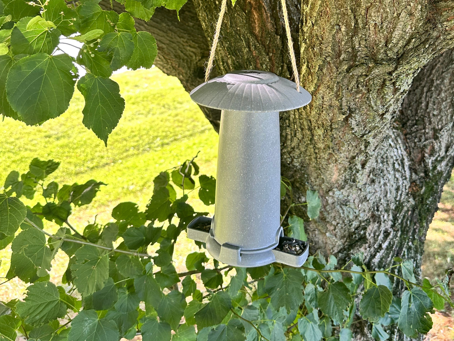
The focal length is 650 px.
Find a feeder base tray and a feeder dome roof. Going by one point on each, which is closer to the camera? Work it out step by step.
Feeder base tray: at (247, 257), depth ≈ 76.9 cm
Feeder dome roof: at (250, 92), depth ≈ 65.7 cm
Comparison: 65.7 < 76.9
Answer: feeder dome roof
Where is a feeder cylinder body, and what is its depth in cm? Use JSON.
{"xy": [247, 179], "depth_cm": 76.0}
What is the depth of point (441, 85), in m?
1.09
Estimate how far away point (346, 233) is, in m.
1.03
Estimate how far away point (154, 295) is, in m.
0.84
